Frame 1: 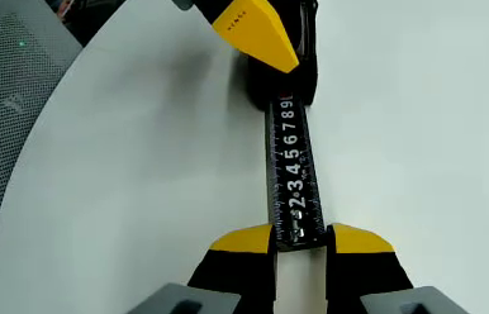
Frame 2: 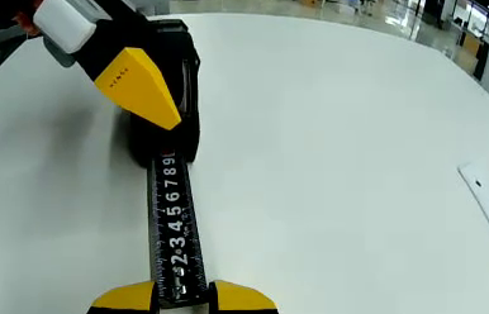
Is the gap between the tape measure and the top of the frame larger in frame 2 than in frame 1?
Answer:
yes
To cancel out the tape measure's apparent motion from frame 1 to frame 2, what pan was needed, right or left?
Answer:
left
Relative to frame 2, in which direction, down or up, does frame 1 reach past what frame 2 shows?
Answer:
down
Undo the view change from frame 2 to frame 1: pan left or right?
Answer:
right
